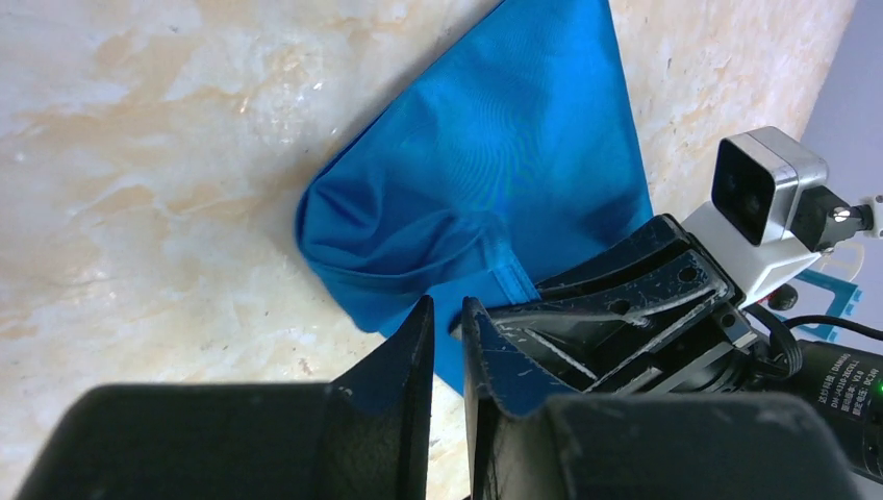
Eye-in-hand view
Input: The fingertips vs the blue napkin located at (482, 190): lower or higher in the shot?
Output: lower
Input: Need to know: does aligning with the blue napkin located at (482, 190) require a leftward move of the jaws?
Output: no
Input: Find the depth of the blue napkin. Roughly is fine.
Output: 9 inches
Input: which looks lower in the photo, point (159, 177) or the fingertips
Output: the fingertips
